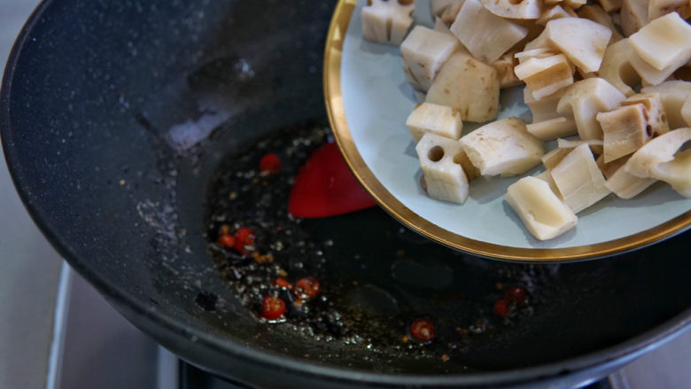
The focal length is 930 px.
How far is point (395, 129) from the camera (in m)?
0.600
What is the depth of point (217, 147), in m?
0.693
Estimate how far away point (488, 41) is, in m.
0.561
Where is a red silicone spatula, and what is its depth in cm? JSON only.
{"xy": [326, 187], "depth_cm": 65.4}
